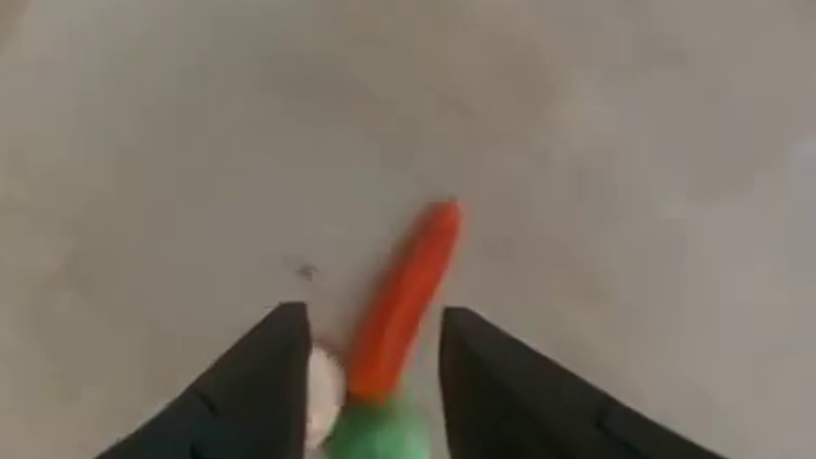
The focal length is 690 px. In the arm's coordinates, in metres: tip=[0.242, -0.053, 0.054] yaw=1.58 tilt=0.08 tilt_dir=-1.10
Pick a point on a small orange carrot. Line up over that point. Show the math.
Small orange carrot: pixel (404, 296)
Where the gripper would land: (380, 191)
Gap right in the picture ≈ 0.007 m
Gap up in the picture ≈ -0.026 m
Picture right, in the arm's axes = (cos(yaw), sin(yaw)) = (cos(1.58), sin(1.58)) = (-0.009, 1.000)
Picture up, in the arm's axes = (-sin(yaw), cos(yaw)) = (-1.000, -0.009)
Move = gap right × picture right + gap up × picture up = 0.007 × (-0.009, 1.000) + (-0.026) × (-1.000, -0.009) = (0.026, 0.007) m
Target = tip + move = (0.242, -0.053) + (0.026, 0.007) = (0.268, -0.046) m
Distance to move = √(0.026² + 0.007²) = 0.027 m
Lined up before the move (within 0.02 m)? 0.027 ≥ 0.02, so no
